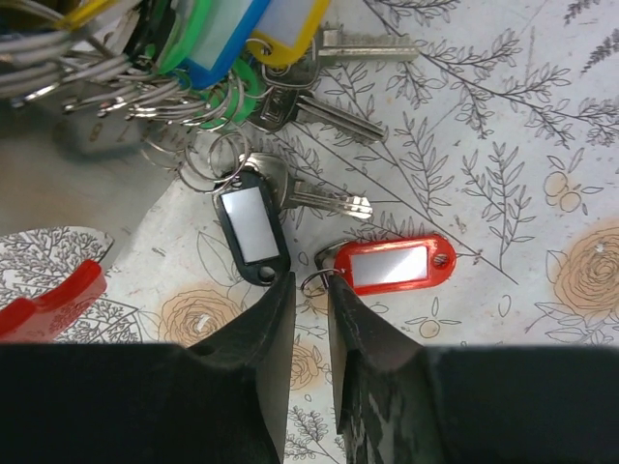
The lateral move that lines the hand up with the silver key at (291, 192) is 0.7 cm to the left.
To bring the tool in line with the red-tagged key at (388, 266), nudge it right.
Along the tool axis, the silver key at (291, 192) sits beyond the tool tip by 2.1 cm.
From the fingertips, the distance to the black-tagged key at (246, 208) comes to 3.9 cm.
